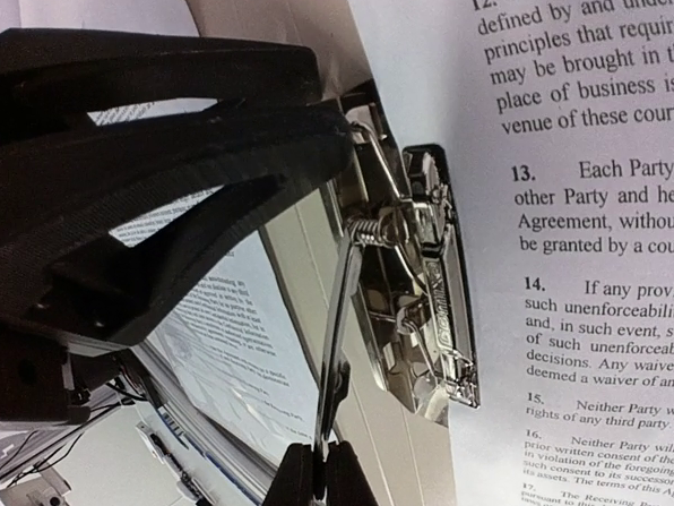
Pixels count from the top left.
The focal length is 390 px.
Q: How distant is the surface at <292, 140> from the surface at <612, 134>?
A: The Euclidean distance from the surface at <612, 134> to the surface at <292, 140> measures 5.5 cm.
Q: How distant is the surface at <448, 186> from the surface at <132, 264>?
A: The Euclidean distance from the surface at <132, 264> to the surface at <448, 186> measures 7.7 cm.
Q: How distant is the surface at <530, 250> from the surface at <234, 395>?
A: The Euclidean distance from the surface at <234, 395> to the surface at <530, 250> measures 20.7 cm.
